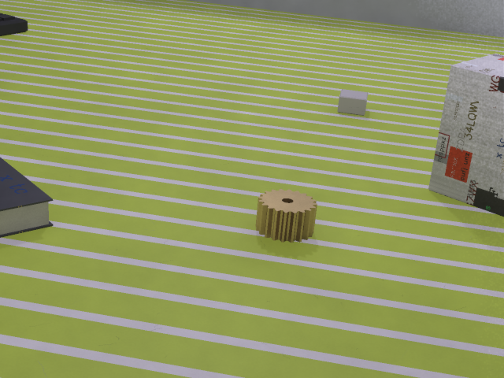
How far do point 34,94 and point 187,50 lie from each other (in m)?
0.238

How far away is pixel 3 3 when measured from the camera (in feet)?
3.422

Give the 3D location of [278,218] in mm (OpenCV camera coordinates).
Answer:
(15, 17, 463)

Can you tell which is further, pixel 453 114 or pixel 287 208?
pixel 453 114

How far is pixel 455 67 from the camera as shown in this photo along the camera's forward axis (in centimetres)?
52.6

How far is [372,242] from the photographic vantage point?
0.477 metres

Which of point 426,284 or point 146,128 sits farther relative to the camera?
point 146,128

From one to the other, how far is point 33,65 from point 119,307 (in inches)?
17.79

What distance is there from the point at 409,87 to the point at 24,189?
0.473 m

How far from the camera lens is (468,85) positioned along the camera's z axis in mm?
523

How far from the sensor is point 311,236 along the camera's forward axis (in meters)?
0.476

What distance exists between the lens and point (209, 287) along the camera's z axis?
41.1 cm

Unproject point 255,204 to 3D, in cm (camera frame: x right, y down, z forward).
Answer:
(0.2, 1.0, 51.4)

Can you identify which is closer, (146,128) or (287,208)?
(287,208)

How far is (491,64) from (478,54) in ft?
1.597

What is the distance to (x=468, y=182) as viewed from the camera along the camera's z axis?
54.0 cm

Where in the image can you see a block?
(352,102)

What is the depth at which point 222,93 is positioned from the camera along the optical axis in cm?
74.3
